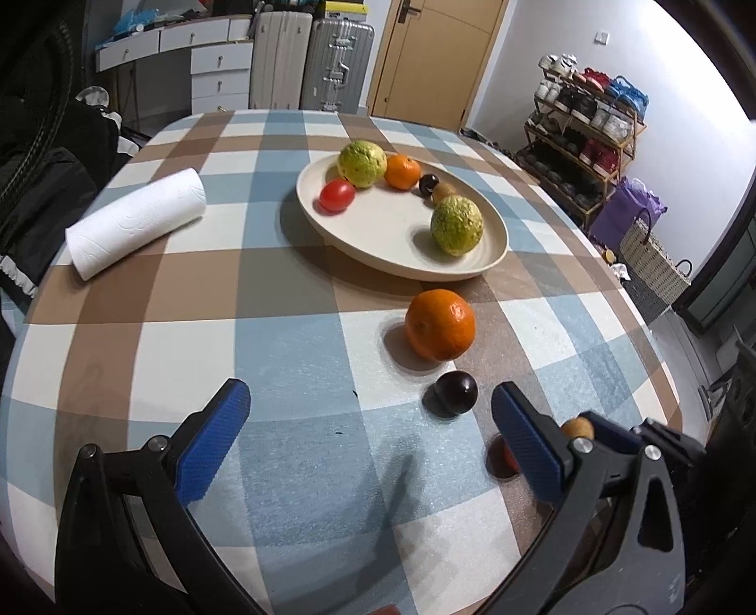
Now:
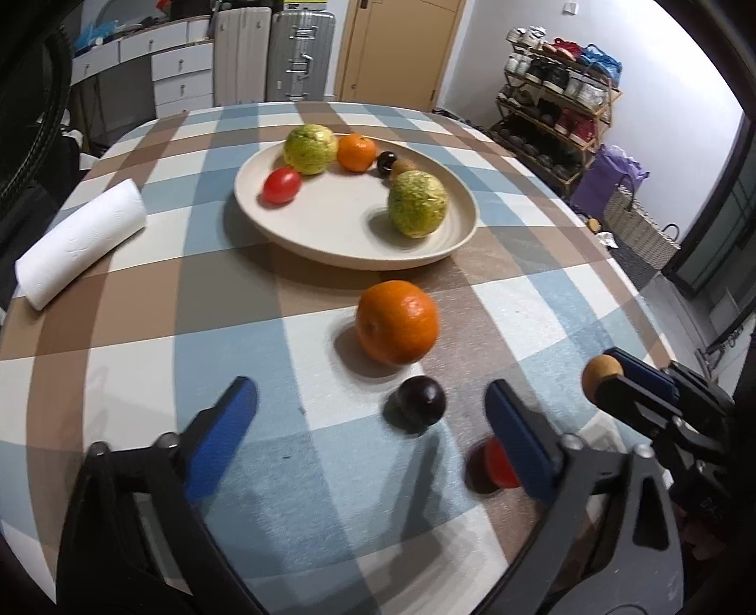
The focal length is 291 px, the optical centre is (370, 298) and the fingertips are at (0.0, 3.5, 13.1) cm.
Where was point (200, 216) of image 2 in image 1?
[257, 213]
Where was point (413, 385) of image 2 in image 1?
[451, 378]
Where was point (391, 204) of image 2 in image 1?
[436, 223]
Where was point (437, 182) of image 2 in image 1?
[476, 208]
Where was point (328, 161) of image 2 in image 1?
[377, 177]
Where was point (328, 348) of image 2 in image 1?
[378, 342]
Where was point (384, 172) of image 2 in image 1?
[426, 193]
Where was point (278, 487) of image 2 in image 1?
[329, 459]
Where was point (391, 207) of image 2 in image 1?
[435, 226]
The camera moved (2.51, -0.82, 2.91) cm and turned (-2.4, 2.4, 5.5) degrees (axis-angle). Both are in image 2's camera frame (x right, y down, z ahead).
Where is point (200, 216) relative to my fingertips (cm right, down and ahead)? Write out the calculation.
Same point in image 1: (257, 213)
Lens distortion: too large to triangulate
Depth by eye ≈ 22.6 cm
Right of the camera ≈ -15.5 cm
Down from the camera ≈ -7.4 cm
Offset = (right, down, depth) - fingertips = (-15.5, -7.4, 22.6) - (0.0, 3.5, 13.1) = (-15.5, -10.9, 9.5) cm
Between the fingers? no
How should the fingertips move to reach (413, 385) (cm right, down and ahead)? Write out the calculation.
Same point in image 1: (451, 378)
Lens distortion: too large to triangulate
Depth by eye ≈ 14.5 cm
Right of the camera ≈ 2.2 cm
Down from the camera ≈ 4.5 cm
Offset = (right, down, depth) - fingertips = (2.2, 4.5, 14.5) - (0.0, 3.5, 13.1) = (2.2, 1.0, 1.4) cm
Between the fingers? maybe
